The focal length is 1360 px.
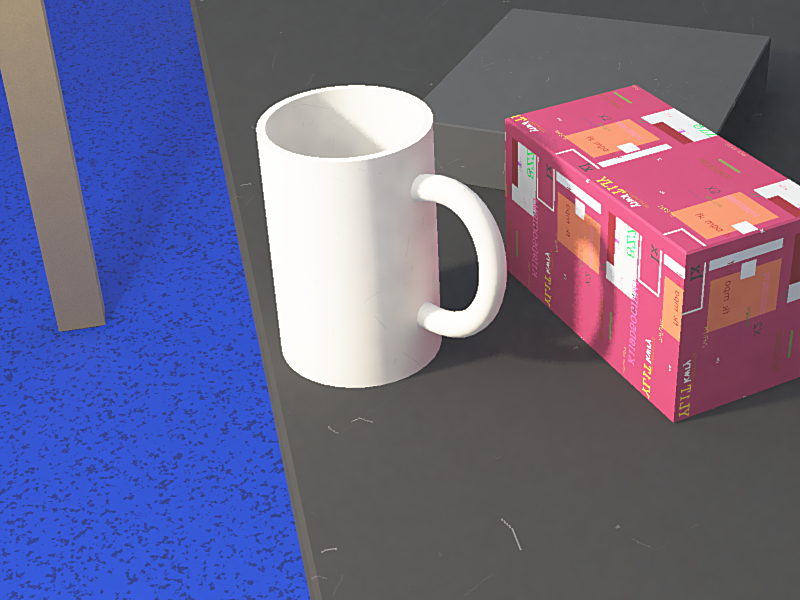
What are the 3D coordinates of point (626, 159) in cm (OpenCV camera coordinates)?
(8.7, -5.4, 52.6)

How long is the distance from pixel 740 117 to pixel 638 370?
219mm

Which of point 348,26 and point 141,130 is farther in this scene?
point 141,130

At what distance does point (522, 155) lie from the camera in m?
0.557

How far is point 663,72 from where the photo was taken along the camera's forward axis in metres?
0.695

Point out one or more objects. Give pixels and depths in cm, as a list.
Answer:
- box (657, 246): 48.1 cm

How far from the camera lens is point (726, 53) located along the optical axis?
71.2 centimetres

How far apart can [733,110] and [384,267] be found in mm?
241

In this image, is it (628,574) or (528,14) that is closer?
(628,574)

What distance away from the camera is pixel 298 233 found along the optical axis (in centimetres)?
50.3

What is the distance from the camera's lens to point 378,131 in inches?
21.30

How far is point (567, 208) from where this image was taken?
534mm

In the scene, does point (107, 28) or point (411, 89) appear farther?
point (107, 28)

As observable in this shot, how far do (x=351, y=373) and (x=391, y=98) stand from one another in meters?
0.108

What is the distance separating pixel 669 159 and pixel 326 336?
0.486 feet

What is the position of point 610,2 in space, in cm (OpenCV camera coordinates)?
(13.4, -18.9, 86.8)

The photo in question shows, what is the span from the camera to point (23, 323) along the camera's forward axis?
6.751ft

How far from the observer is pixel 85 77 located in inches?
111.82
